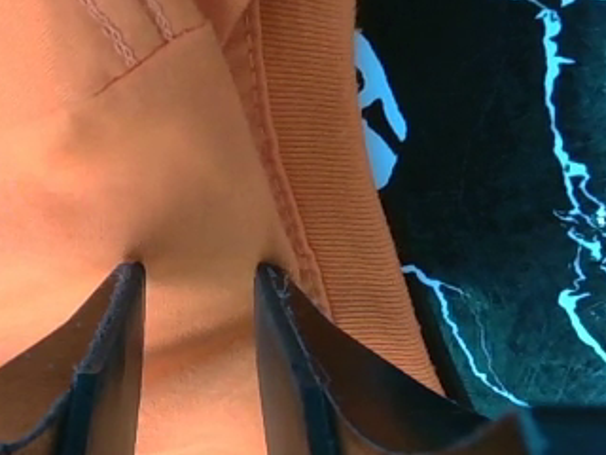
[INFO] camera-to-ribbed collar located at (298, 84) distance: 0.13 m
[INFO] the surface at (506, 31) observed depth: 0.12 m
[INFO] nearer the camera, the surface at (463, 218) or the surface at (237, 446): the surface at (463, 218)
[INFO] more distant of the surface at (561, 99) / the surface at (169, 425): the surface at (169, 425)
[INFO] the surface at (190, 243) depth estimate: 0.14 m
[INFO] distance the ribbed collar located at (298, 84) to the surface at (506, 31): 0.03 m
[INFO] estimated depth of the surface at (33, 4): 0.12 m
